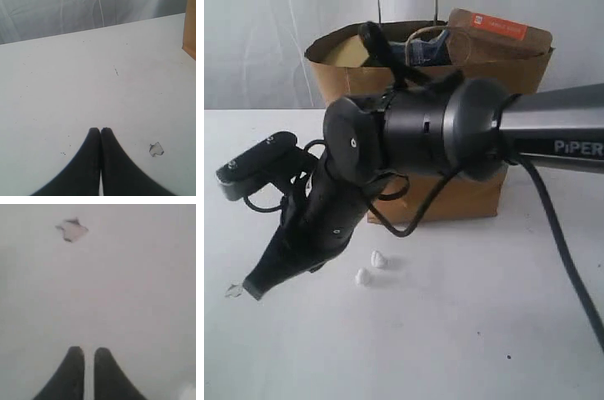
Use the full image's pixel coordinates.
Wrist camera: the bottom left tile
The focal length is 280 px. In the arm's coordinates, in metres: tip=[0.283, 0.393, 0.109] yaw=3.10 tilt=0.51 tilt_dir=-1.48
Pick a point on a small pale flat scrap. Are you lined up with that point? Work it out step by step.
Small pale flat scrap: pixel (72, 229)
Going straight down, the gripper lands at: (94, 354)
Error right in the image: about -0.020 m
Error up in the image: about 0.103 m
Image right, in the arm's axes = (cos(yaw), sin(yaw)) = (cos(3.10), sin(3.10)) = (-0.999, 0.042)
Image up, in the arm's axes = (-sin(yaw), cos(yaw)) = (-0.042, -0.999)
Move = error right * image right + error up * image up = -0.020 * (-0.999, 0.042) + 0.103 * (-0.042, -0.999) = (0.016, -0.104) m
Target = tip + move = (0.283, 0.393) + (0.016, -0.104) = (0.299, 0.289) m
Distance to move = sqrt(0.016^2 + (-0.104)^2) = 0.105 m
Lined up (within 0.02 m)? 0.105 >= 0.02, so no
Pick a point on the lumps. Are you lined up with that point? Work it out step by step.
Lumps: pixel (194, 399)
Going straight down, the gripper lands at: (94, 354)
Error right in the image: about 0.073 m
Error up in the image: about -0.031 m
Image right, in the arm's axes = (cos(yaw), sin(yaw)) = (cos(3.10), sin(3.10)) = (-0.999, 0.042)
Image up, in the arm's axes = (-sin(yaw), cos(yaw)) = (-0.042, -0.999)
Move = error right * image right + error up * image up = 0.073 * (-0.999, 0.042) + (-0.031) * (-0.042, -0.999) = (-0.072, 0.034) m
Target = tip + move = (0.283, 0.393) + (-0.072, 0.034) = (0.211, 0.427) m
Distance to move = sqrt((-0.072)^2 + 0.034^2) = 0.080 m
Lined up (within 0.02 m)? 0.080 >= 0.02, so no
